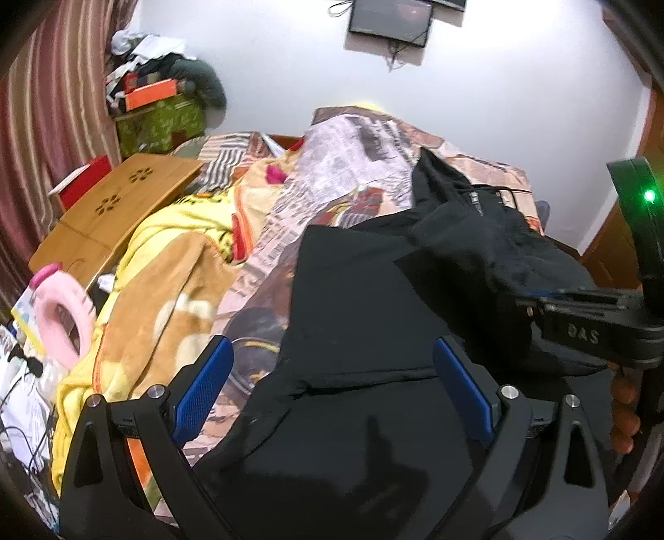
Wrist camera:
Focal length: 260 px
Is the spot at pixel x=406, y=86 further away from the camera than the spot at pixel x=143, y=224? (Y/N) Y
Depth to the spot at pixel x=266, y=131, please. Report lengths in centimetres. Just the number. 137.1
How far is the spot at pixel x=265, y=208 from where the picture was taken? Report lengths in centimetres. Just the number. 43.5
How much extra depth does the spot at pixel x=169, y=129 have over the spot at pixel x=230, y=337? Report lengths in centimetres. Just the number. 73.0
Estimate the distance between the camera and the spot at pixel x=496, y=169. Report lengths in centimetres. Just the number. 64.5
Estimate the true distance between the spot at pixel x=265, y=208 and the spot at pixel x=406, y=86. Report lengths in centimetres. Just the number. 120.1
